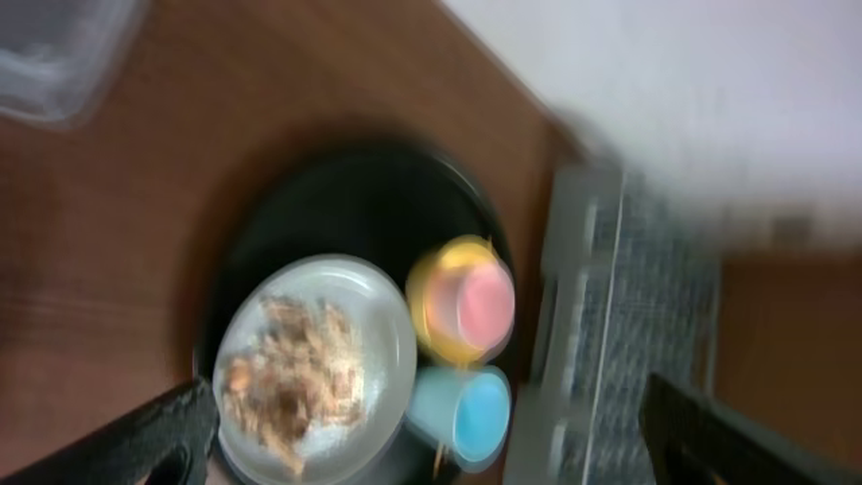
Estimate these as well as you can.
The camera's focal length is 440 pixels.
**Question:** Are the gripper fingertips closer than 200 millimeters to the pale grey round plate at (342, 280)?
**Answer:** no

**Question:** Operator check: the black tray at (375, 201) left or right of TCP? Reply in plain English.
**Answer:** It's left for the black tray at (375, 201).

**Question:** Depth reading at the black tray at (375, 201)? Reply in plain English.
**Answer:** Depth: 419 millimeters.

